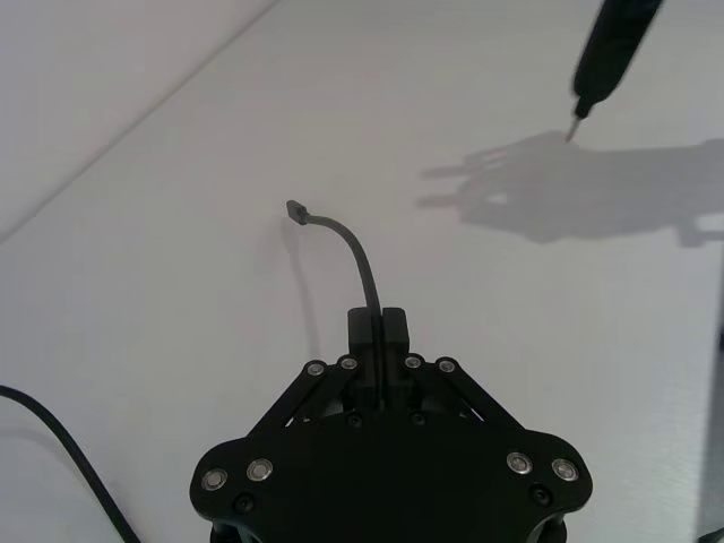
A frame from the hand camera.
### Estimate how far from the lens the point at (x=706, y=279) is. (Unit: centimeters)
25.1 centimetres.

### Is it the case that the point at (x=449, y=518) is closer to the camera than the point at (x=591, y=200)?
Yes.

### Is the point at (x=664, y=389) more distant from the camera than 30 centimetres?
No.

### Is it the case that the point at (x=510, y=525) is closer to the camera than the point at (x=531, y=401)?
Yes.

### Checking: how far is the point at (x=609, y=414) from the point at (x=706, y=279)? (Unit: centimeters)
10.5 centimetres.

### Along the viewing direction, how far away is the point at (x=609, y=414)? (Unit: centimeters)
21.7 centimetres.

